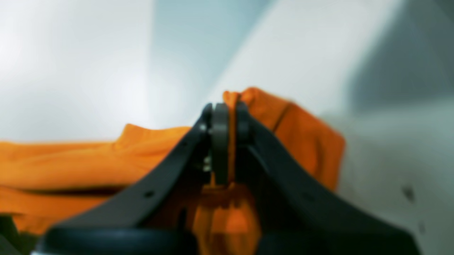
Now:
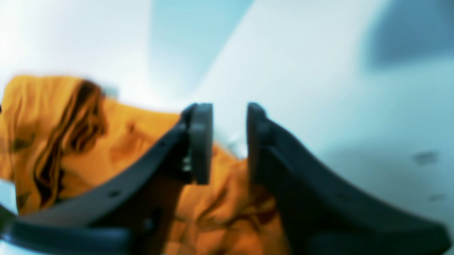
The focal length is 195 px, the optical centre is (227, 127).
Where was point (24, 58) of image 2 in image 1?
[31, 86]
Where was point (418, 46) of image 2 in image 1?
[393, 98]
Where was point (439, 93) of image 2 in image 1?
[412, 142]
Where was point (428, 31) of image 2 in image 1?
[403, 85]
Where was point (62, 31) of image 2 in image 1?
[67, 64]
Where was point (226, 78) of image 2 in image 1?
hidden
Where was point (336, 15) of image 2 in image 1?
[319, 66]
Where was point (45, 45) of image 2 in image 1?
[51, 76]
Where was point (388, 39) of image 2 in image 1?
[366, 91]
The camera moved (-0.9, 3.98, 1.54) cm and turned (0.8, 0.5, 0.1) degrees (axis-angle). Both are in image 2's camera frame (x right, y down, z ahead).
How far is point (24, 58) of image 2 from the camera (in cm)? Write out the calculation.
Same point in image 1: (31, 86)
Lens distortion: too large to triangulate
Estimated depth ≈ 26.0 cm
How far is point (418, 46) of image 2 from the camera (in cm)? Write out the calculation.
Same point in image 1: (393, 98)
Lens distortion: small
Without the rotation = (393, 98) rotated by (-0.8, -0.5, -0.1) degrees = (390, 101)
Shift in y = 101 - 46 = 55 px
Pixels from centre = 101 - 127 = -26 px
Depth = (focal length * move down - pixels from centre * move ahead) / shift = (195 * 3.98 - (-26) * 1.54) / 55 = (776.1 - (-40.04)) / 55 = 816.14 / 55 = 14.8 cm
